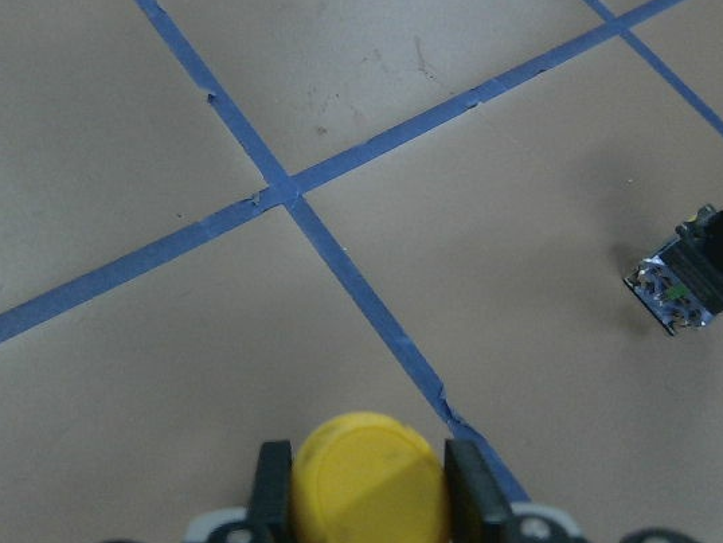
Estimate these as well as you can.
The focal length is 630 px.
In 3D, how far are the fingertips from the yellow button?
2.2 cm
